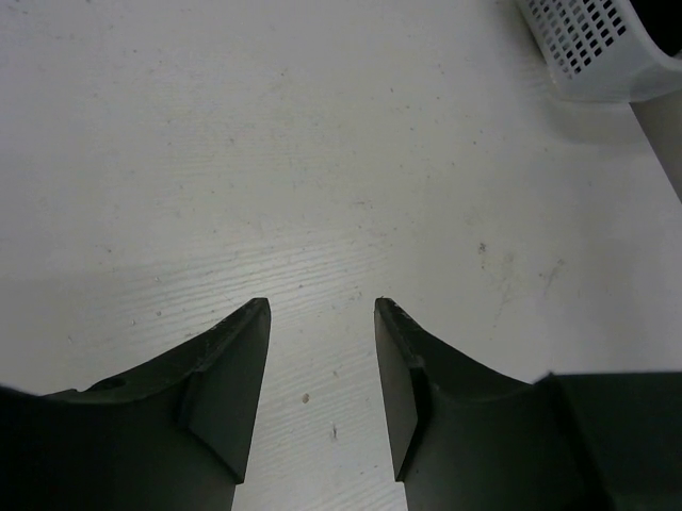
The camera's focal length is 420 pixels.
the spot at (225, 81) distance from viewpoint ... 11.6 in
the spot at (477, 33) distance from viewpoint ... 17.8 in
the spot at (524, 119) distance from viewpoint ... 17.2 in
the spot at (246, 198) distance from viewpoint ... 10.8 in
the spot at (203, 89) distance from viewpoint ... 11.2 in
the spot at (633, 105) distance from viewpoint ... 22.0 in
